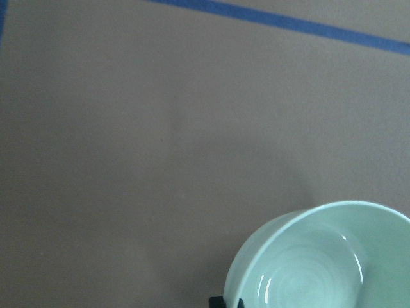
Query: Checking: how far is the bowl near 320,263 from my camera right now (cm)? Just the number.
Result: 20.9
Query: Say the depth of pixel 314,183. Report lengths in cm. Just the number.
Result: 21.5
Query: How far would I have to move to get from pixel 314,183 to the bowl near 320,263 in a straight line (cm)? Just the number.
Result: 5.6
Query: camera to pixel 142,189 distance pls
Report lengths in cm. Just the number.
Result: 20.0
